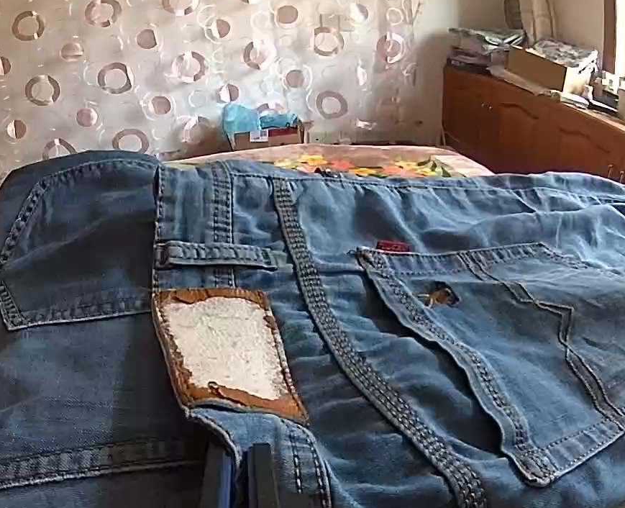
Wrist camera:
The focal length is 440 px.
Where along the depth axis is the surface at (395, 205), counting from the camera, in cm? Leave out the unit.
25.8
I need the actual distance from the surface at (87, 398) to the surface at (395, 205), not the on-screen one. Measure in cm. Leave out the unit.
19.4
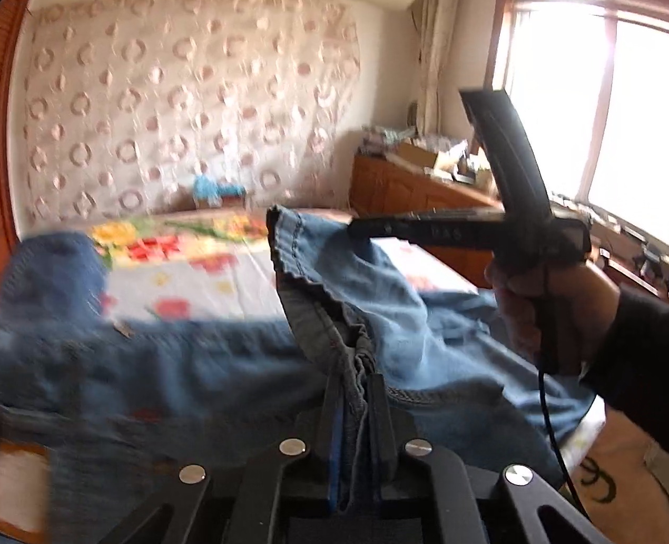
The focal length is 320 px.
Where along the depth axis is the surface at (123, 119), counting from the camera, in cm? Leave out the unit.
140.4
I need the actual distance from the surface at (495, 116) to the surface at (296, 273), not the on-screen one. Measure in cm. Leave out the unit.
14.4
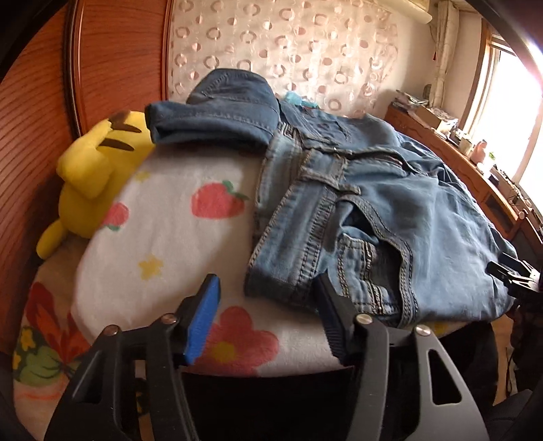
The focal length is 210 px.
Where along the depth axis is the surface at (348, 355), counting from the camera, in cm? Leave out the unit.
6.1
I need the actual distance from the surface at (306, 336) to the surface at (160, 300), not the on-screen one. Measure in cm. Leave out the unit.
8.7
